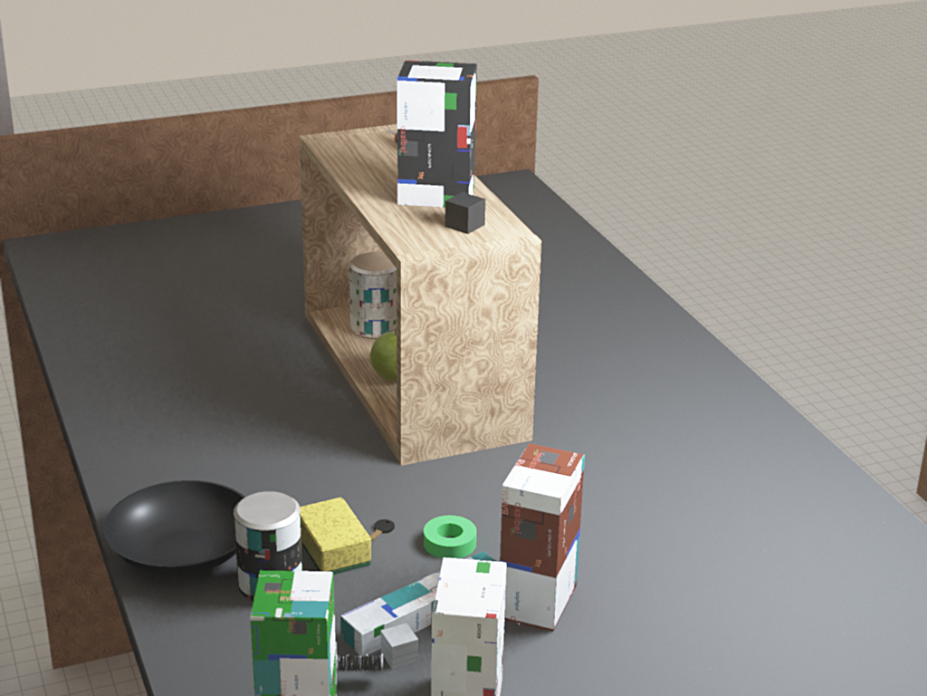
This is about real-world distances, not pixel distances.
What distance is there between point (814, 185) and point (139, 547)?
382.8cm

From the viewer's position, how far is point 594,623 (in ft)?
5.910

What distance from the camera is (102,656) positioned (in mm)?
3131

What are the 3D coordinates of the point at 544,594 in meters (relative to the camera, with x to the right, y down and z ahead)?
(0.089, 0.272, 1.766)

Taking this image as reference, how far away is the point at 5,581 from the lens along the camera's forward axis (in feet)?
10.974

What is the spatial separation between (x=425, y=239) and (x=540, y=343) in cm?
43.5

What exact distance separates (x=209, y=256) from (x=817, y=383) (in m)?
2.032

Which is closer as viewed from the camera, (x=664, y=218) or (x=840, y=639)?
(x=840, y=639)

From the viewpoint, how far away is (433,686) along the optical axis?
160.6 cm

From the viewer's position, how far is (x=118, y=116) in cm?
576.7

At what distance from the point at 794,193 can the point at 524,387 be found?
3357mm

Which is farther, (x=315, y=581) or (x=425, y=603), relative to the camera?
(x=425, y=603)

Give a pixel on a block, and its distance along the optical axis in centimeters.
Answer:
[464, 213], 200.4 centimeters

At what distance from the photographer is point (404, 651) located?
5.647 feet

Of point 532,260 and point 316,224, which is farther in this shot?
point 316,224

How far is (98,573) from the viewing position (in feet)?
9.972

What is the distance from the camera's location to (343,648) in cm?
175.5

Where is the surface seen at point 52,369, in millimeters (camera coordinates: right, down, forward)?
(-587, 30, 2288)
